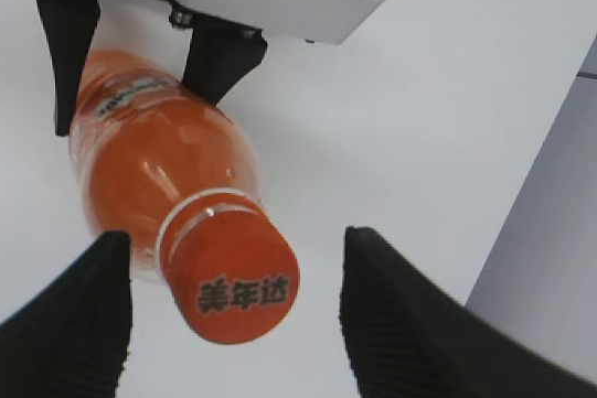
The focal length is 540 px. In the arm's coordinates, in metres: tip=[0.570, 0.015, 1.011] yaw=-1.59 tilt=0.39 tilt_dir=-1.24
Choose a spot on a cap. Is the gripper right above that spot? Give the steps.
Cap: at (236, 279)
Spot straight below the gripper: (241, 273)
Gap right in the image ≈ -0.001 m
Gap up in the image ≈ -0.001 m
Image right, in the arm's axes = (cos(yaw), sin(yaw)) = (cos(-1.59), sin(-1.59)) = (-0.019, -1.000)
Image up, in the arm's axes = (-sin(yaw), cos(yaw)) = (1.000, -0.019)
Move = gap right · image right + gap up · image up = -0.001 · (-0.019, -1.000) + (-0.001) · (1.000, -0.019) = (-0.001, 0.001) m
Goal = tip + move = (0.570, 0.015) + (-0.001, 0.001) = (0.569, 0.016) m
Length of the move = √((-0.001)² + 0.001²) = 0.001 m
Lined up (within 0.02 m)? 0.001 < 0.02, so yes
